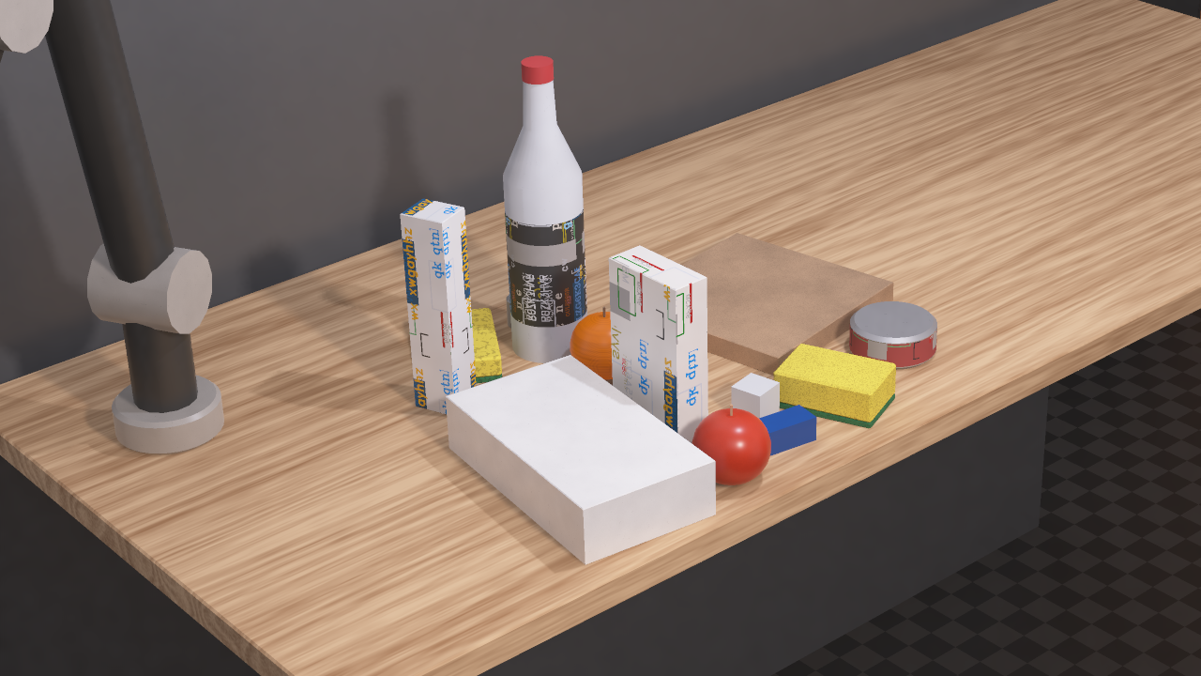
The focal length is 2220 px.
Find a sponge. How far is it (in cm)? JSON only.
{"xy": [836, 385], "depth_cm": 204.9}
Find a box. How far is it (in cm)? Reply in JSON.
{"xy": [438, 301], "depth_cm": 204.1}
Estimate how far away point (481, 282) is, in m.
2.34
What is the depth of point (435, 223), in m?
2.00
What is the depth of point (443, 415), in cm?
209.8
